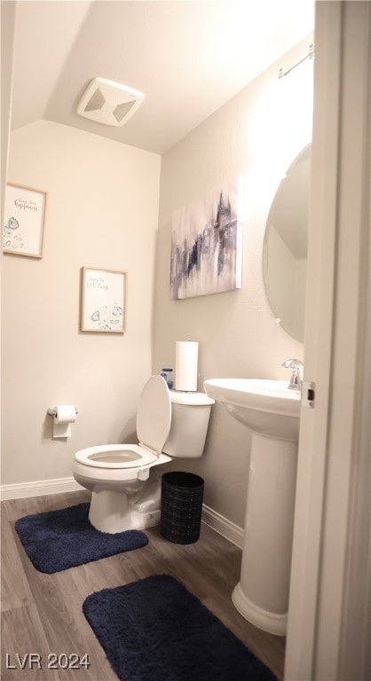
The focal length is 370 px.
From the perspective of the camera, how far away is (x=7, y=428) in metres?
2.27

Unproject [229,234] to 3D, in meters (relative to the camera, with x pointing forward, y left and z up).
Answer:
(2.02, -0.24, 0.58)

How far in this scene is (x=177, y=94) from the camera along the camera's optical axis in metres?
2.07

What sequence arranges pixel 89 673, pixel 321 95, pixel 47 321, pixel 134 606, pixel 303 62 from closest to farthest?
pixel 321 95, pixel 89 673, pixel 134 606, pixel 303 62, pixel 47 321

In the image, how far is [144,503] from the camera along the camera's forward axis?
2051 mm

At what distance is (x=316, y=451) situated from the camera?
82 cm

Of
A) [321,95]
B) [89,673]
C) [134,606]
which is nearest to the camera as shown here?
[321,95]

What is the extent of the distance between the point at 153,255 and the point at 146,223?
9.6 inches

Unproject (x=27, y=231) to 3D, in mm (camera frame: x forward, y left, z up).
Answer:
(2312, 988, 678)

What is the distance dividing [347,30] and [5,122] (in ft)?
2.49

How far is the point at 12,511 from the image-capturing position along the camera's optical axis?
83.4 inches

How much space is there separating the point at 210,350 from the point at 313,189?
139 cm

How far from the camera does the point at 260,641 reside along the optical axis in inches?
49.3

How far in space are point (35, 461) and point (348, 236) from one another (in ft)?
7.43

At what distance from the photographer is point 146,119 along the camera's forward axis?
2326 mm

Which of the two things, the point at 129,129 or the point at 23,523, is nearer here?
the point at 23,523

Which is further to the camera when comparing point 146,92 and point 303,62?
point 146,92

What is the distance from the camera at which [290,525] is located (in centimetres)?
129

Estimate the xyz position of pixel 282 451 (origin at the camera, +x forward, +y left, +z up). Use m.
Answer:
(1.30, -0.34, -0.39)

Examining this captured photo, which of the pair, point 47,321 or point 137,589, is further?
point 47,321

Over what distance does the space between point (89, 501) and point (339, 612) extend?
5.99 feet

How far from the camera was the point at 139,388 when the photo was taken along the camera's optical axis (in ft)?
9.00

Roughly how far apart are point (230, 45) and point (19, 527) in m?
2.56
